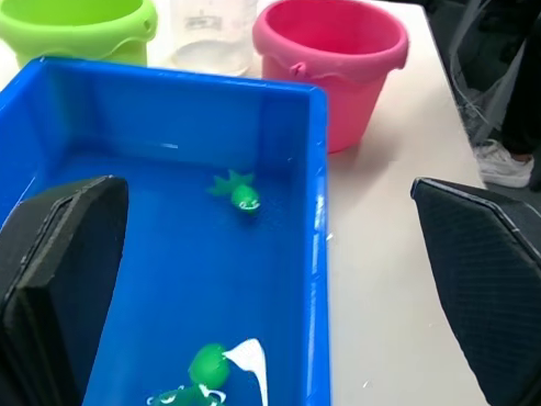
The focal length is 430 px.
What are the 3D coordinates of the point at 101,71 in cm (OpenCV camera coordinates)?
(-11.4, -8.8, 28.6)

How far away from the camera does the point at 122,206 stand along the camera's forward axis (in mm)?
91

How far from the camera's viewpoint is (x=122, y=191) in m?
0.09

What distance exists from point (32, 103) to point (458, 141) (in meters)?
0.35

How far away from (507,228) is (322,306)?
0.11m

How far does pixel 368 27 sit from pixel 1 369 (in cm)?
38.2

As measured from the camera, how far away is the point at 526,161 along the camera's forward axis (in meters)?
1.25

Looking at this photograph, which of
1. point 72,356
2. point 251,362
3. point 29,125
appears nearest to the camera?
point 72,356

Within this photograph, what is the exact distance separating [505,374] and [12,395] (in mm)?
75

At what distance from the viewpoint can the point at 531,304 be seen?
2.53 inches

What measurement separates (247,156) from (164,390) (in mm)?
166

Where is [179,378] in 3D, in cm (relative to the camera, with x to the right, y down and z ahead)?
(-4.4, 8.3, 20.3)

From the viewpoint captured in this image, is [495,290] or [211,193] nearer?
[495,290]

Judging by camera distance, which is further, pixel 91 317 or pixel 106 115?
pixel 106 115

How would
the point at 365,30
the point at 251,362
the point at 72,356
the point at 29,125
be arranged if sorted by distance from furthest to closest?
1. the point at 365,30
2. the point at 29,125
3. the point at 251,362
4. the point at 72,356

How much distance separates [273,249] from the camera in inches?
10.60

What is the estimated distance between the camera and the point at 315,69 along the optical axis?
0.30 meters

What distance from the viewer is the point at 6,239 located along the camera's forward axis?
0.06m

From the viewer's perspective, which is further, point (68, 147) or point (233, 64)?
point (233, 64)

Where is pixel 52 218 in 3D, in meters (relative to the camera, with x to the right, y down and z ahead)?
(-0.034, 0.002, 0.066)

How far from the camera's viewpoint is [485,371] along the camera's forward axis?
75 millimetres

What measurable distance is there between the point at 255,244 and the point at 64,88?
17.0 centimetres

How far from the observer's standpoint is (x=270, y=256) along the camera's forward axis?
265mm
